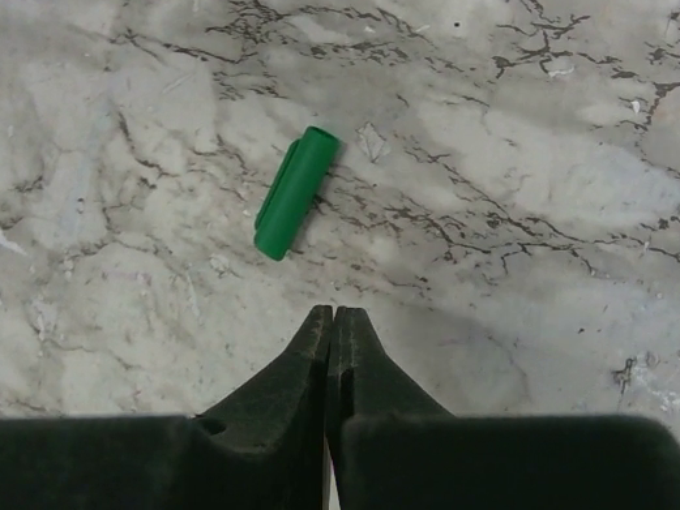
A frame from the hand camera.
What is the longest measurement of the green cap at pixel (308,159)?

0.042 meters

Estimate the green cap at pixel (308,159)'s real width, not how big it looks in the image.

0.013 meters

